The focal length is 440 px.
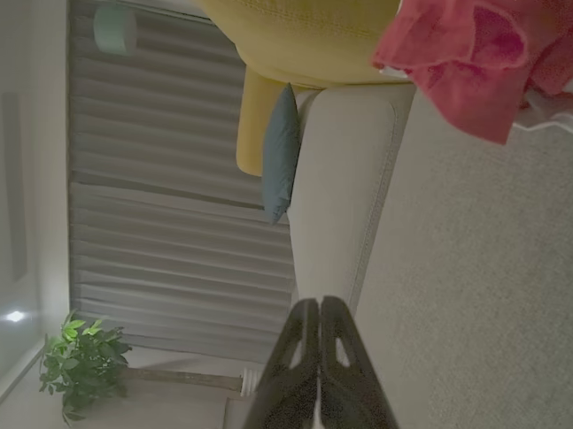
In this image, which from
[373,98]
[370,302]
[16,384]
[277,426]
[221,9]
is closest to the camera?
[277,426]

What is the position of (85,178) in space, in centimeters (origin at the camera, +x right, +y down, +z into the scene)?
(-170.9, -29.6, 391.1)

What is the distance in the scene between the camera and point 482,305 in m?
0.213

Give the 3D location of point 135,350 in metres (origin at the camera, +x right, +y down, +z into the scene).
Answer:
(-1.479, 1.332, 4.213)

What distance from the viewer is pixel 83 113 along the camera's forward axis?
3.786m

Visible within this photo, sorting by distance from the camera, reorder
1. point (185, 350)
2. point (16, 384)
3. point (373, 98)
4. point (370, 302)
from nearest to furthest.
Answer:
point (370, 302) → point (373, 98) → point (16, 384) → point (185, 350)

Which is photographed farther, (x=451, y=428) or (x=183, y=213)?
(x=183, y=213)

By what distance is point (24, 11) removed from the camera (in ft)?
11.520

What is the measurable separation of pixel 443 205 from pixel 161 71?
376.3cm

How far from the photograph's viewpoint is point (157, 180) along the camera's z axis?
3.918m

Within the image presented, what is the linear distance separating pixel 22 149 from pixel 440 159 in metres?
4.101

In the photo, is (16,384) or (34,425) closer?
(34,425)

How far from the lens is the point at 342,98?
1.037 metres

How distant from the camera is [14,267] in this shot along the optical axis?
12.372 ft

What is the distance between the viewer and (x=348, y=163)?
0.765m

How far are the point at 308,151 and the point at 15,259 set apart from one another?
3416 mm

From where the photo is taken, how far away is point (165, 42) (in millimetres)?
3661

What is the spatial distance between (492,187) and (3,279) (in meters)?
4.200

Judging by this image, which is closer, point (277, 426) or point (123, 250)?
point (277, 426)

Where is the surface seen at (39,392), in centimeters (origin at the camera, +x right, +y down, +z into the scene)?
(-199.6, 143.3, 345.4)

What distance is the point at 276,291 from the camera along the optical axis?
13.743 ft

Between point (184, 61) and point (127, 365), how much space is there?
2.565 meters

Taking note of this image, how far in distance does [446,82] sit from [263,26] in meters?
0.461
